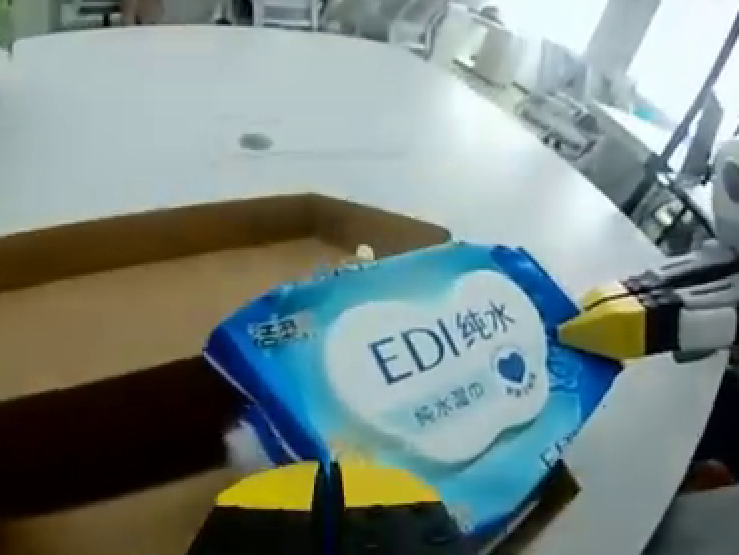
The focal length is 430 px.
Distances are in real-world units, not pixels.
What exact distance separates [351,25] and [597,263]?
9.717 ft

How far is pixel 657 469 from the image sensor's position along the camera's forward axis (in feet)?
1.08

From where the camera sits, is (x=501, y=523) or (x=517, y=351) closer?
(x=501, y=523)

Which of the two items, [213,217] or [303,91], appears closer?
[213,217]

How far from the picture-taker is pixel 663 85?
11.051 feet

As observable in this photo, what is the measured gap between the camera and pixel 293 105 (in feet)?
1.98

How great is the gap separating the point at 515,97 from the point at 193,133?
4.57 metres

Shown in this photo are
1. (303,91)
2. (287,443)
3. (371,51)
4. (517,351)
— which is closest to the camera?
(287,443)

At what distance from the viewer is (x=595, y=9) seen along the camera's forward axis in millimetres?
3666

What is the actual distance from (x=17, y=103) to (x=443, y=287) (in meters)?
0.63

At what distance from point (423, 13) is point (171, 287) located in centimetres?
331.7

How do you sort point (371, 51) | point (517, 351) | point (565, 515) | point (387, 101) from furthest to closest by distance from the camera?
point (371, 51) > point (387, 101) > point (565, 515) > point (517, 351)

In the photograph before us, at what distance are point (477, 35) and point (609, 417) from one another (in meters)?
4.91

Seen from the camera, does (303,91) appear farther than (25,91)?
Yes

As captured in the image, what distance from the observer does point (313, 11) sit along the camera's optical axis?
240.7 cm

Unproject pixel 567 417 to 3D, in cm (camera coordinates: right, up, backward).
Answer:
(9.2, -6.4, -17.2)

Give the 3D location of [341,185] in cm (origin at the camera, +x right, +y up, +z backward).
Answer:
(-3.2, 10.6, -48.1)

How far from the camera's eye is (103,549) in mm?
160

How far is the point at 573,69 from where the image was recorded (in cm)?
291.4

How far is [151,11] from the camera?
198.5cm

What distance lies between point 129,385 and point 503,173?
2.127 ft

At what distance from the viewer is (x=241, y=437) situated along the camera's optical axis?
0.24 metres

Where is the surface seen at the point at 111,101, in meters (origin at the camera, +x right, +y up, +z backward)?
(-0.355, 0.248, -0.473)
